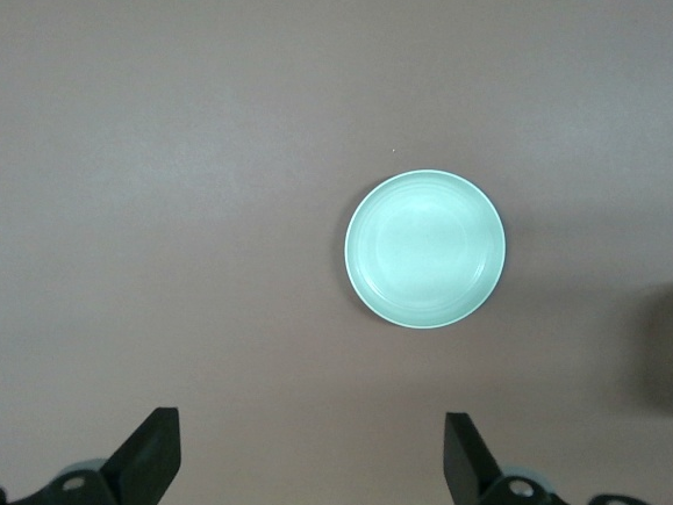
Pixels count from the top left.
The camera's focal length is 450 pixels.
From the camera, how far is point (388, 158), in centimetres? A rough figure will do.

53

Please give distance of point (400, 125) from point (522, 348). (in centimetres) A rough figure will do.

31

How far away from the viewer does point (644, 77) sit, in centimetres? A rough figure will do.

50

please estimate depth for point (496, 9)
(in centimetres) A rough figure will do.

50

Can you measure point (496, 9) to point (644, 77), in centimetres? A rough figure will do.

18

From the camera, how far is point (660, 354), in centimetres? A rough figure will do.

53

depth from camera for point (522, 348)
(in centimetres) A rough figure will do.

54

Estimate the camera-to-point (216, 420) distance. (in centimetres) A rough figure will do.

57

